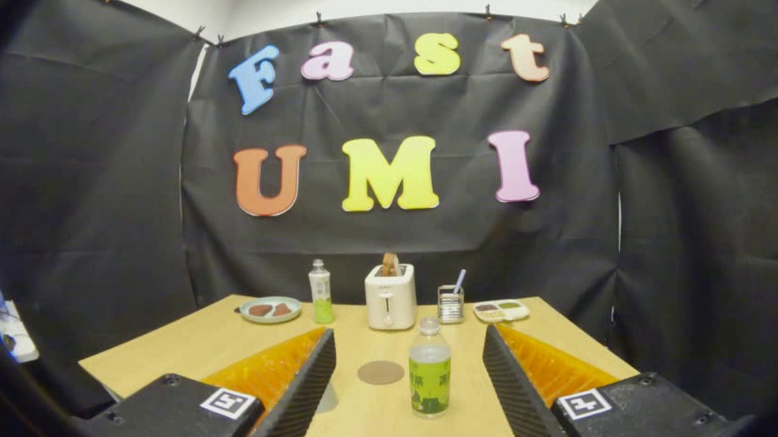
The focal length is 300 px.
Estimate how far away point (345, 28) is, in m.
1.114
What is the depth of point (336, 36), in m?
1.116
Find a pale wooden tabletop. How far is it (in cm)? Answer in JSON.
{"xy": [182, 346], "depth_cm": 47.0}
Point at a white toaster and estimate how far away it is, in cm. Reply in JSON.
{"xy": [390, 297], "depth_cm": 72.9}
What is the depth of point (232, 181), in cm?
107.6
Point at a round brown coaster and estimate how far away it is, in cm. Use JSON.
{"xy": [380, 372], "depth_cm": 50.3}
